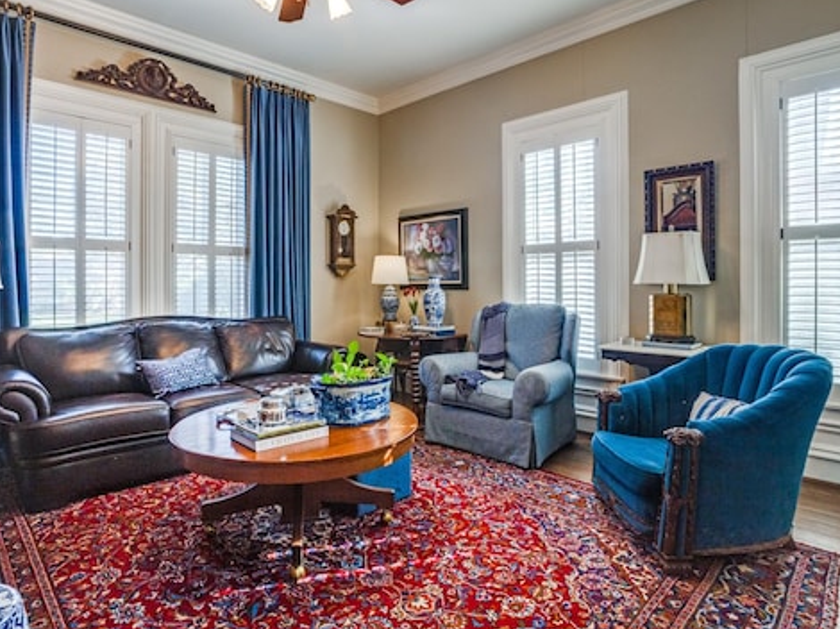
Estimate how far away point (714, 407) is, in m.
2.40
